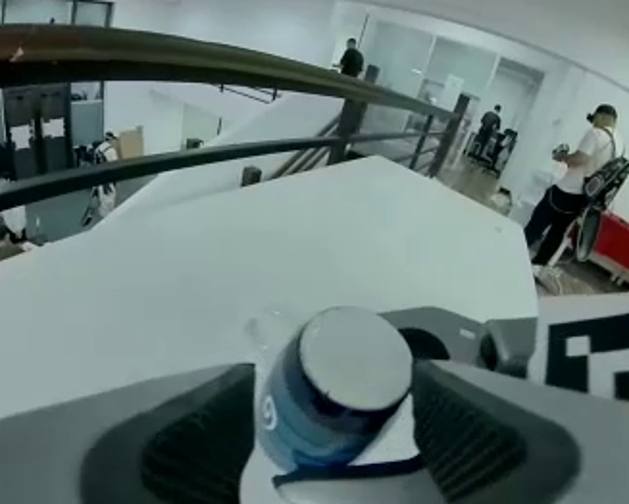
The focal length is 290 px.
Q1. Tell me if point <301, 197> is nearer to the camera than 50 in. Return a boolean.
A1. True

Q2. Tell me if point <474, 277> is nearer to the camera than 45 in. Return a boolean.
A2. True

Q3. Tell me if point <320, 183> is nearer to the camera than 20 in. Return a boolean.
A3. False

